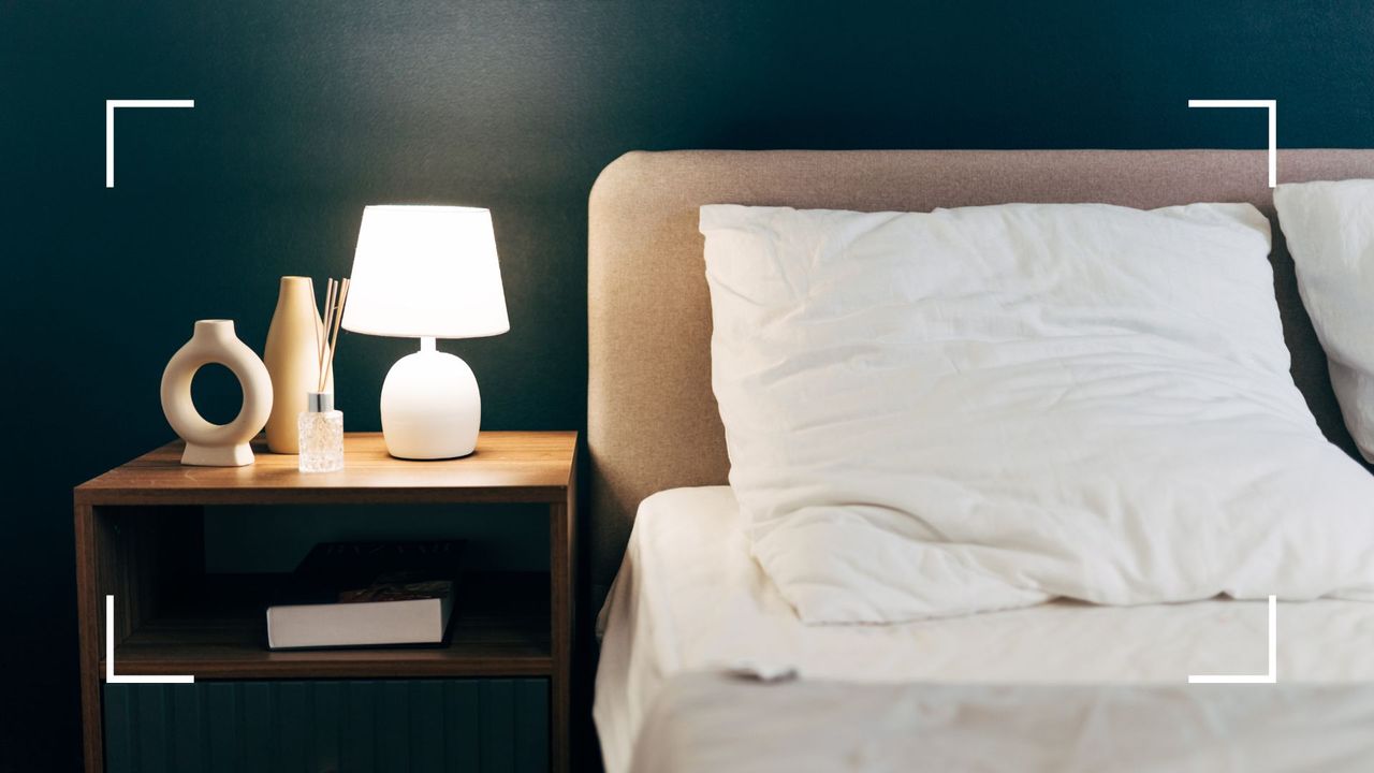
### Between the table lamp and the beige ceramic vase located at (293, 361), which object is physically bigger?
table lamp

### What would you say the width of the white donut-shaped vase located at (191, 420) is in feet? Just the number.
0.4

### longest dimension the diffuser glass bottle located at (322, 400)
Give it in feet. Just the number.
0.6

### Tell me the distance between the reed stick located at (337, 327) and the table lamp located at (426, 308). Give it in feet. Just the number.
0.3

### Tell me how far into the scene the table lamp sits, measured from the camera. Give it in feet. Just the number.
5.1

### For a 0.2 feet opening, is the table lamp narrow enough?
no

### Does a 0.2 feet opening suffice to grasp the beige ceramic vase located at (293, 361) across its width?
no

